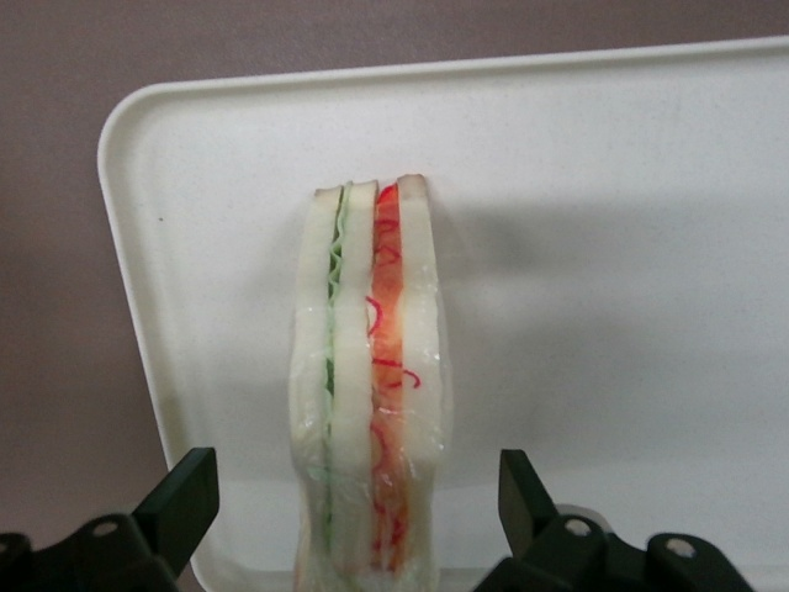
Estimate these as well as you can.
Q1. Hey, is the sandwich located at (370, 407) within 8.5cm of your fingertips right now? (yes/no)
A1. Yes.

